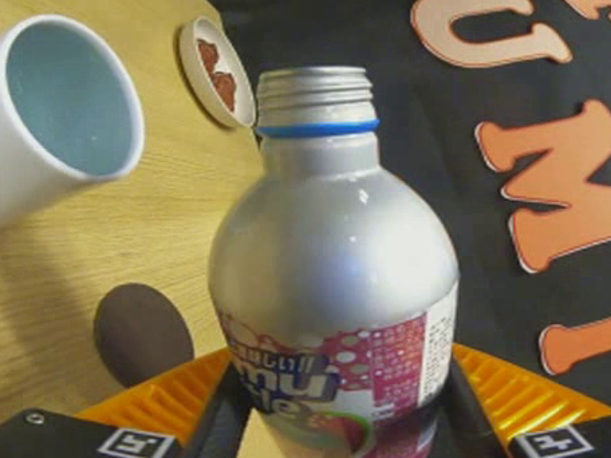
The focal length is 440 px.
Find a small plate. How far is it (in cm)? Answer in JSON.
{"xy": [194, 31], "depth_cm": 47.3}
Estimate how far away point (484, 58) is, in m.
0.812
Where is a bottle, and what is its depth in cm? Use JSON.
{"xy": [331, 252], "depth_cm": 9.4}
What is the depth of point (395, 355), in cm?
10.0
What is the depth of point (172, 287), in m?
0.311
